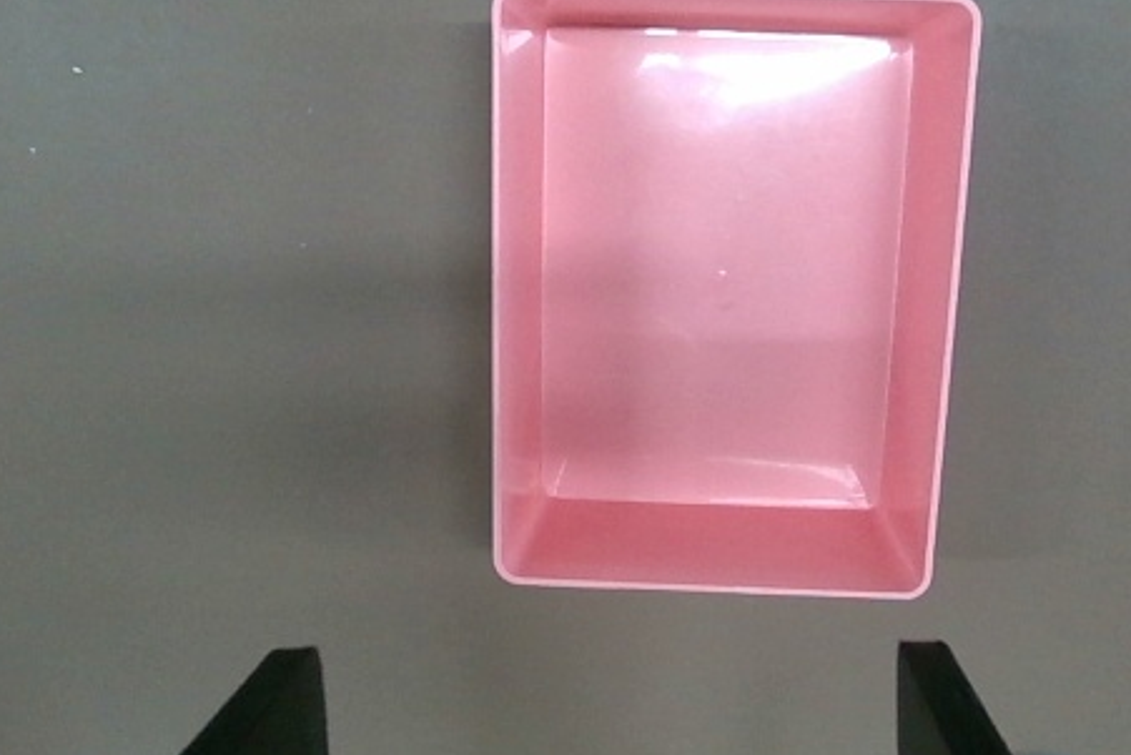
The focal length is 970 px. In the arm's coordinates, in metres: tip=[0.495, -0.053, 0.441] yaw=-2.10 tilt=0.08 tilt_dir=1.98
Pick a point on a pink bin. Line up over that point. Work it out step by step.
Pink bin: at (728, 179)
Spot straight below the gripper: (684, 275)
Offset right in the picture ~ 0.028 m
Offset up in the picture ~ 0.058 m
Picture right, in the arm's axes = (cos(yaw), sin(yaw)) = (cos(-2.10), sin(-2.10)) = (-0.505, -0.863)
Picture up, in the arm's axes = (-sin(yaw), cos(yaw)) = (0.863, -0.505)
Move = offset right * picture right + offset up * picture up = 0.028 * (-0.505, -0.863) + 0.058 * (0.863, -0.505) = (0.036, -0.053) m
Target = tip + move = (0.495, -0.053) + (0.036, -0.053) = (0.531, -0.106) m
Length of the move = sqrt(0.036**2 + (-0.053)**2) = 0.064 m
Lined up before moving (within 0.02 m)? 0.064 >= 0.02, so no
